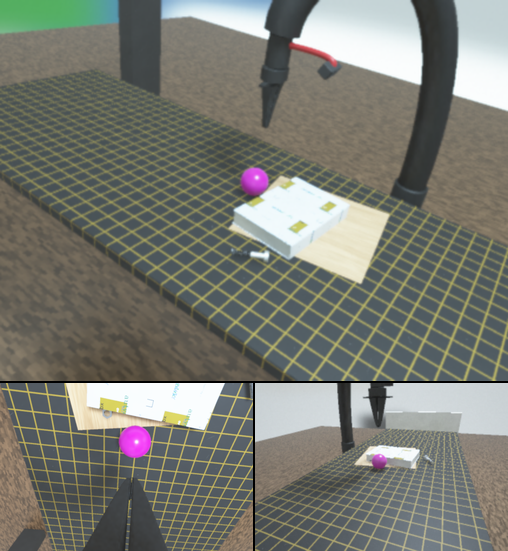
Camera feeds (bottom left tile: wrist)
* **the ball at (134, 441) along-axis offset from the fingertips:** 113 mm
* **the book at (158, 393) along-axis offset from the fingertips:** 141 mm
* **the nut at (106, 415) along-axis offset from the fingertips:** 169 mm
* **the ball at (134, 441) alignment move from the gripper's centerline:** 1 mm right, 9 mm up
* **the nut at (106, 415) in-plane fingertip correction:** 59 mm left, 44 mm up
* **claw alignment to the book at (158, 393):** 41 mm right, 88 mm up
